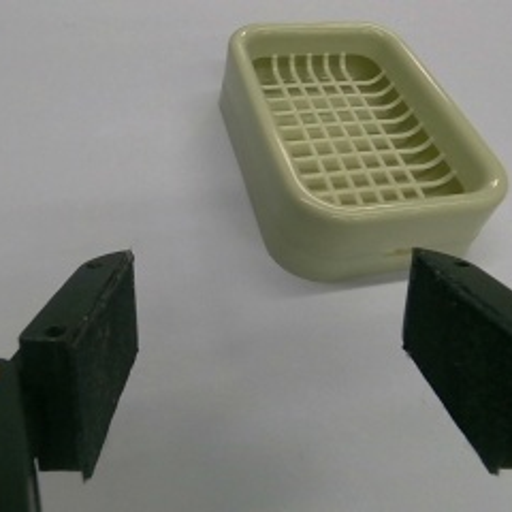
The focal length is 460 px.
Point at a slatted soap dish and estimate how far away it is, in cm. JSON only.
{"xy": [376, 176], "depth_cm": 18.4}
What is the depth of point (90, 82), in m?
0.227
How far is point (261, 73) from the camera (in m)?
0.220
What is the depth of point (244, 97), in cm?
18.4
